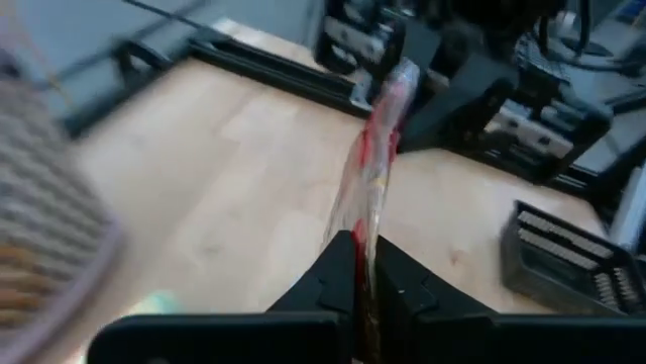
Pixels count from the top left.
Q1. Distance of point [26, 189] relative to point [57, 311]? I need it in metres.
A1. 0.102m

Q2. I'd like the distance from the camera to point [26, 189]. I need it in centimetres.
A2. 18.6cm

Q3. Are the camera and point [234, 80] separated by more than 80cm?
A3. No

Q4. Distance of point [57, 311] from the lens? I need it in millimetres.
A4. 232mm

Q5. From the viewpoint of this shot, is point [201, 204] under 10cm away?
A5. No

